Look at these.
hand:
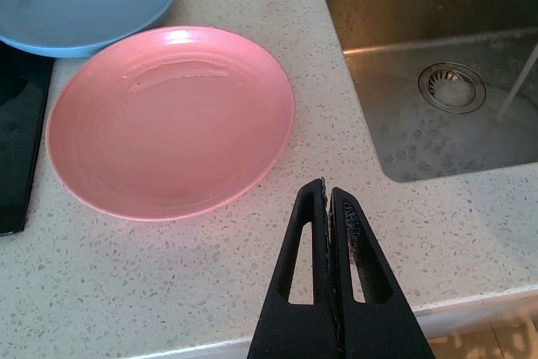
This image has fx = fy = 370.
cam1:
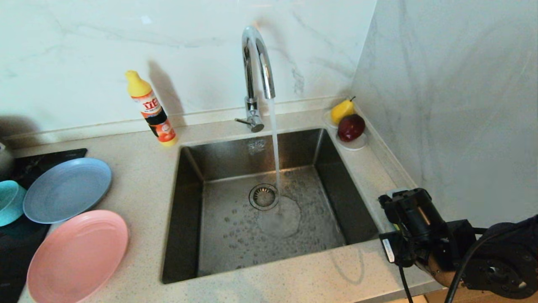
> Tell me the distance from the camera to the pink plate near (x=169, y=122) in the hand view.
Approximately 33.9 cm
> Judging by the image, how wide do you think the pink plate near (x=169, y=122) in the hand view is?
Approximately 20.1 cm
